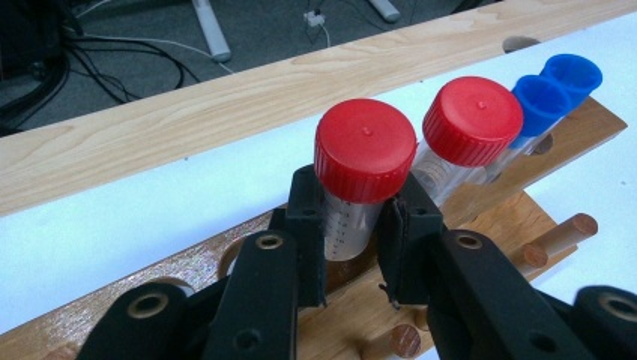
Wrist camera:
Width-wise, the red cap located at (365,135) comes in at 21 mm.
